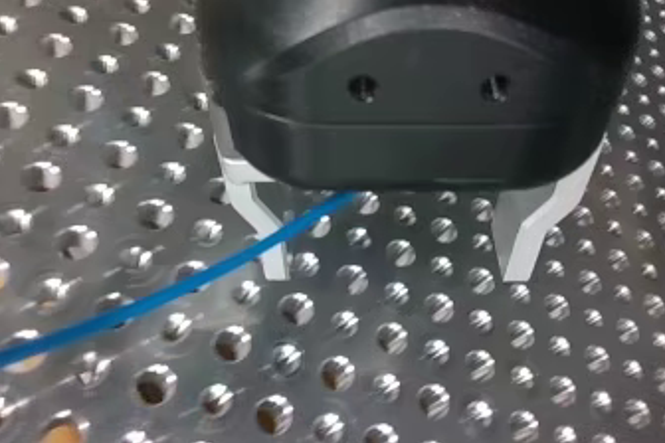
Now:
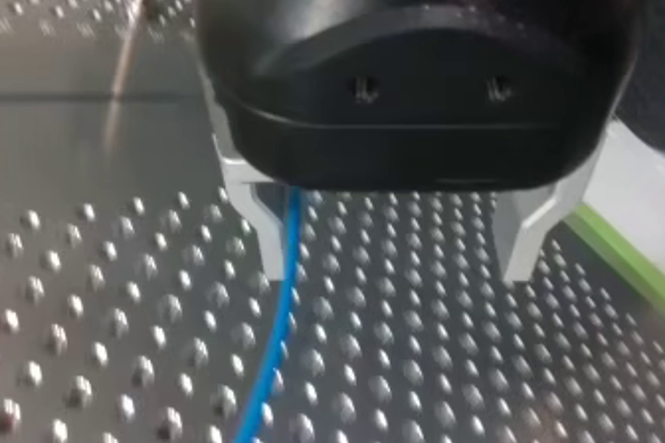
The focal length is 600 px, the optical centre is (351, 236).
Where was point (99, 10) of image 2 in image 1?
out of view
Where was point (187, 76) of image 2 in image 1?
out of view
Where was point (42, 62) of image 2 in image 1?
out of view
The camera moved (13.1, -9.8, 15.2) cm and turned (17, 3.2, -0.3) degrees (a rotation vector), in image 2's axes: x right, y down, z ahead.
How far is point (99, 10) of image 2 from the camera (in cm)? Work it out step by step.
Match in image 1: out of view, so can't triangulate
Depth ~ 33.6 cm
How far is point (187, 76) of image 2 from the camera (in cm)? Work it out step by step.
Match in image 1: out of view, so can't triangulate
Depth ~ 32.8 cm
